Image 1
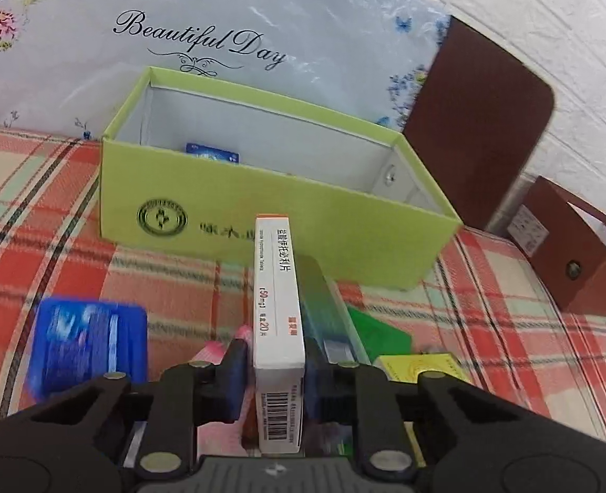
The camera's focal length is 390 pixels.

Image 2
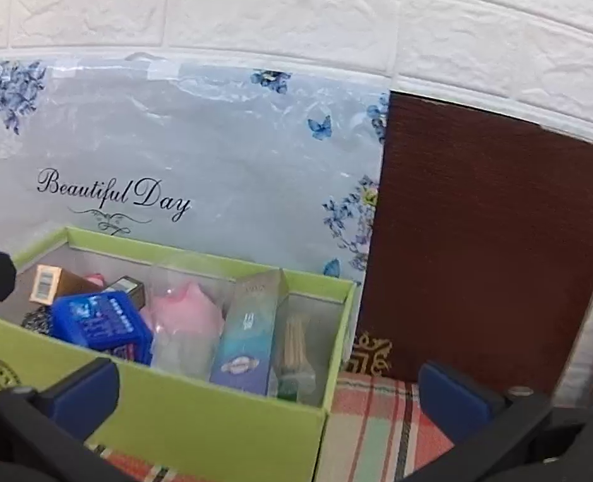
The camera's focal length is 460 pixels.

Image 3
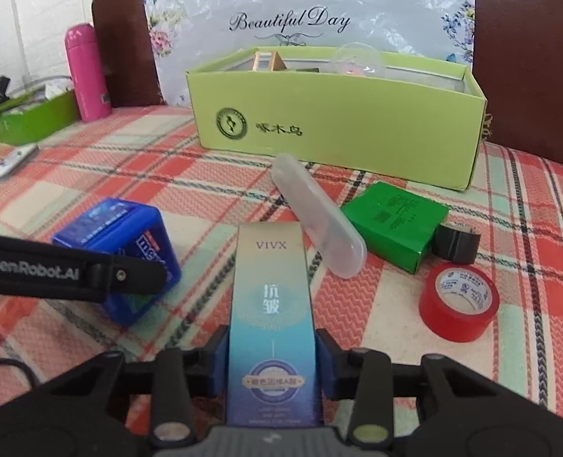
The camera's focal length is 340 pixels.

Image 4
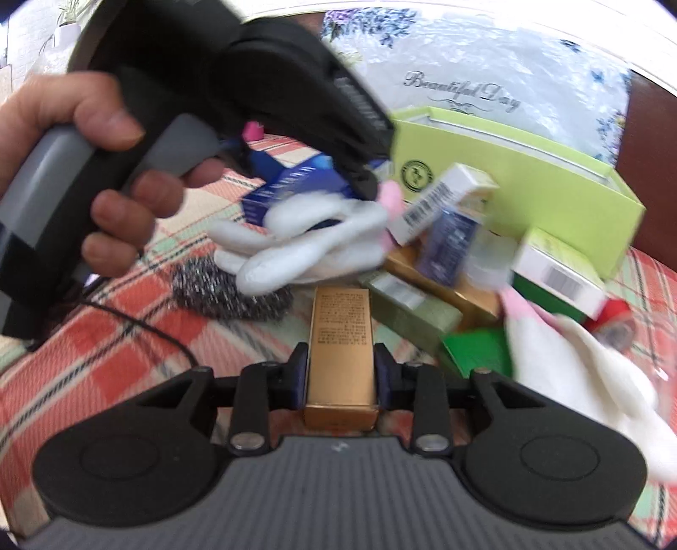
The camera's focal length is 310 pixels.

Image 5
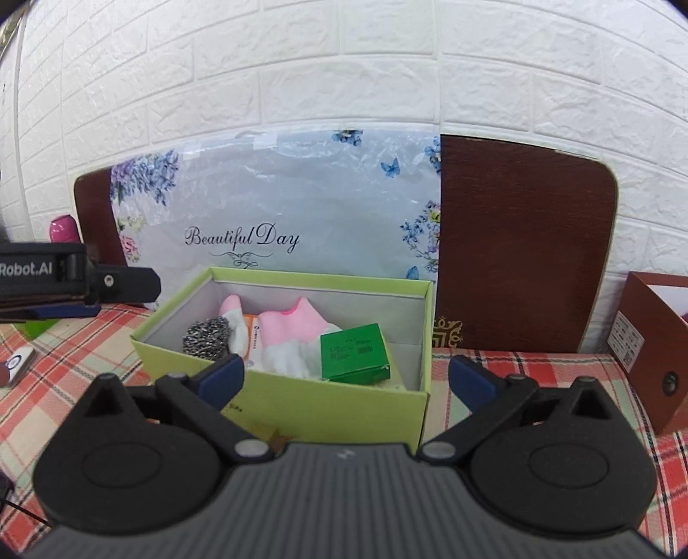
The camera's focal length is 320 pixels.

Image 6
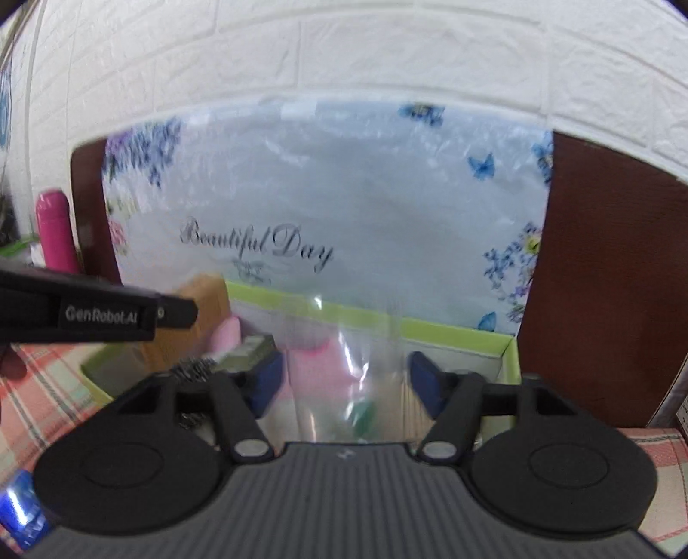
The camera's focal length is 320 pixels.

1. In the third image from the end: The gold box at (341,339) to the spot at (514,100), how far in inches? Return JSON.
{"estimate_in": 16.1}
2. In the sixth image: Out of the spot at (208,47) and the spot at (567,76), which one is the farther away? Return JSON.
{"estimate": "spot at (208,47)"}
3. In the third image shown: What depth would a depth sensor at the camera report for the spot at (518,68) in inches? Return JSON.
{"estimate_in": 12.0}
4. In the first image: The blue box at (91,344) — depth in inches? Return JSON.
{"estimate_in": 6.2}
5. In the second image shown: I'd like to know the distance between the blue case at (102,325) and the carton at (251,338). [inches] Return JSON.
{"estimate_in": 3.9}
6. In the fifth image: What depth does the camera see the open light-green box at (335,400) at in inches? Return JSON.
{"estimate_in": 8.6}
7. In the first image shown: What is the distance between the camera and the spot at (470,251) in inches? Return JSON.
{"estimate_in": 18.3}
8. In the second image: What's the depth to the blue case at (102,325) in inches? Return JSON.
{"estimate_in": 11.2}
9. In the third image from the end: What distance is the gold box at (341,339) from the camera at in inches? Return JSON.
{"estimate_in": 5.0}
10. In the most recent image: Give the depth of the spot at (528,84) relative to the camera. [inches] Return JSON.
{"estimate_in": 6.9}
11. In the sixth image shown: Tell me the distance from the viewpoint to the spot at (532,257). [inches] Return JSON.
{"estimate_in": 8.0}
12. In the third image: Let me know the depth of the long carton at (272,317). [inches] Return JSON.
{"estimate_in": 5.3}
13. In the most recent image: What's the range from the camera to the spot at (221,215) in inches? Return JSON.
{"estimate_in": 10.9}
